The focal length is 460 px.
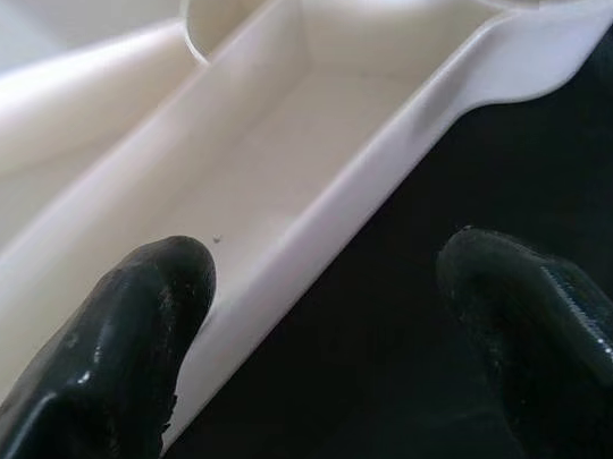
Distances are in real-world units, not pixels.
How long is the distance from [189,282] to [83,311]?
0.074ft

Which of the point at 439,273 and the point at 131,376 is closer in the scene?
the point at 131,376

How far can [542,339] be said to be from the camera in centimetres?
6.7

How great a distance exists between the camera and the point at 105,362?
2.21 inches

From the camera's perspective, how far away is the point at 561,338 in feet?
0.21

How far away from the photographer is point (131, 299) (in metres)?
0.07

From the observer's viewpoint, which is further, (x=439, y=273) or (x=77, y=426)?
(x=439, y=273)

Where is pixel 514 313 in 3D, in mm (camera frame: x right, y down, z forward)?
(33, 13, 73)

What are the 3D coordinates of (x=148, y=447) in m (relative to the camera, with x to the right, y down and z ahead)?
(-0.024, 0.033, 0.068)

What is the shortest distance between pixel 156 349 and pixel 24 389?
0.059 ft

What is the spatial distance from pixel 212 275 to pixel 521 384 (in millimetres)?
61

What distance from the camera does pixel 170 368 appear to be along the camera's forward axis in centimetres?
7.5

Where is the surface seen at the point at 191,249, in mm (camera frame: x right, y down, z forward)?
(-22, 4, 89)

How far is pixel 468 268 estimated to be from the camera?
0.290 feet

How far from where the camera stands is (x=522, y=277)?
73 millimetres

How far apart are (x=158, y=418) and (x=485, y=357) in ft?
0.19

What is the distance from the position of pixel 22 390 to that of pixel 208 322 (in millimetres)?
48

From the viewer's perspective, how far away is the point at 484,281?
0.272 feet

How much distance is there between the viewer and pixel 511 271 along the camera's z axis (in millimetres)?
76
